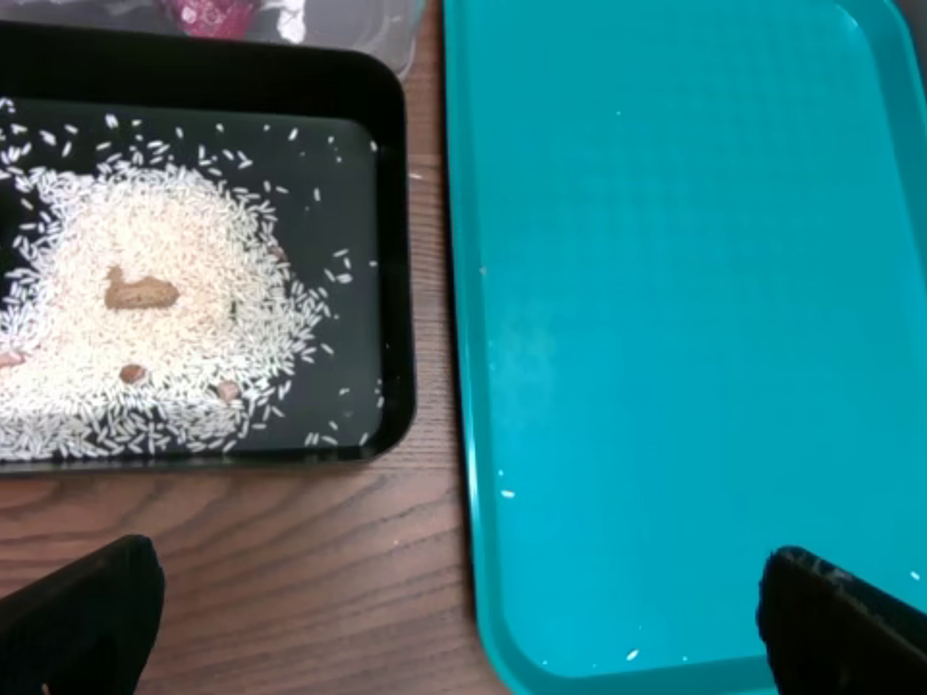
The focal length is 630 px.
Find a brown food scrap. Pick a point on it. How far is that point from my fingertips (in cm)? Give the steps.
Where the fingertips would meet: pixel (456, 571), depth ~ 9.5 cm
Brown food scrap: pixel (149, 292), depth ~ 27.1 cm
Ahead = object depth - fingertip depth = 27.1 - 9.5 = 17.6 cm
Right of the fingertips ~ -13.5 cm
Down from the fingertips ~ -5.9 cm
Distance = sqrt(ahead**2 + right**2 + down**2) = sqrt(17.6**2 + (-13.5)**2 + (-5.9)**2) = 23.0 cm
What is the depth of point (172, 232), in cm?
28.4
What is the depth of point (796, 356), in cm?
33.9
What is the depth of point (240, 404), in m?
0.276
